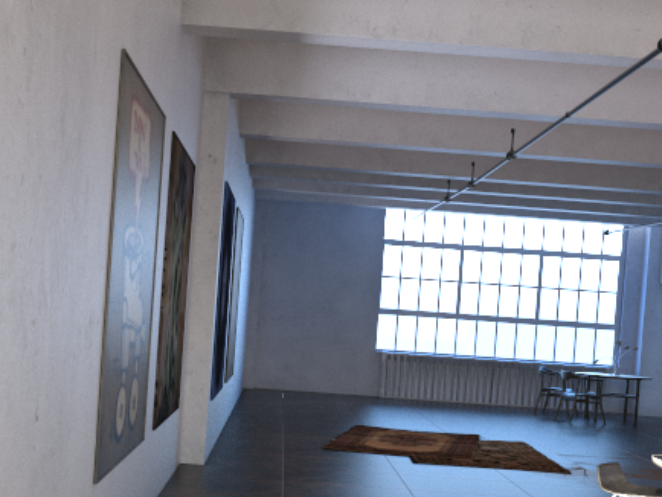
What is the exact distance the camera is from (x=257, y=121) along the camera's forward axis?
15.5 m

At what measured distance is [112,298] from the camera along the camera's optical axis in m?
6.74

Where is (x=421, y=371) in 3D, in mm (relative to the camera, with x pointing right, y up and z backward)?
(1712, -2321, -25431)

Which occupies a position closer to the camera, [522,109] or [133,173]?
[133,173]

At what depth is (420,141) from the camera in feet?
51.0

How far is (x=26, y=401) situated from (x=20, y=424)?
0.11 m

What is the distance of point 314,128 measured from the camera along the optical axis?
1551cm

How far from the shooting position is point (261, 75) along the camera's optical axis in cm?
1262

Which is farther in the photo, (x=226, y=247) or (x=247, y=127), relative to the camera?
(x=247, y=127)

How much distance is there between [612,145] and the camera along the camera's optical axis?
15.6 meters

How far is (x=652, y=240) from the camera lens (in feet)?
83.7

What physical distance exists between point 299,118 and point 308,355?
1067 centimetres

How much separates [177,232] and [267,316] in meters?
15.1

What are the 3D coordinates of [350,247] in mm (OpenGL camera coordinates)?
(356, 5, -25701)

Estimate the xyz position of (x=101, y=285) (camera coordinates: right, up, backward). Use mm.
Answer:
(-1085, -177, -6371)

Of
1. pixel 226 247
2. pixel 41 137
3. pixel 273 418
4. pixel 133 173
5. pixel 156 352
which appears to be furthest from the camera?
pixel 273 418

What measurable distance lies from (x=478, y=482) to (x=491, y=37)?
470 cm

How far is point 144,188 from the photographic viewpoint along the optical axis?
7902mm

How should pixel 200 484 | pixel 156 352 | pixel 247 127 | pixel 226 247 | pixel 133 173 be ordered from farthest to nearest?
pixel 247 127 → pixel 226 247 → pixel 200 484 → pixel 156 352 → pixel 133 173

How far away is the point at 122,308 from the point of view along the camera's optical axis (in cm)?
721

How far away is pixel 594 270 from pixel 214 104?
14725mm

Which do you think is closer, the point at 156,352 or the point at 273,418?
the point at 156,352

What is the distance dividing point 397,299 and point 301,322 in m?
1.89
